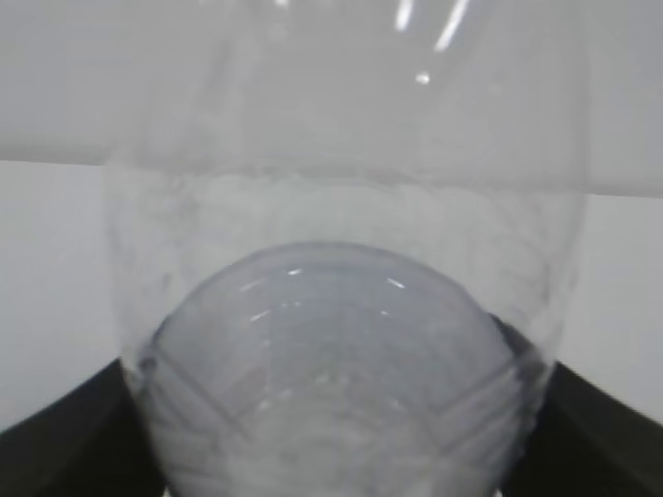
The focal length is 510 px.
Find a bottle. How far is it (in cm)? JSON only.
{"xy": [275, 144], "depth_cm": 34.9}
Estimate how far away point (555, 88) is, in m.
0.322
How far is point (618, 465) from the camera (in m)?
0.065
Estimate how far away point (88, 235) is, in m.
0.301
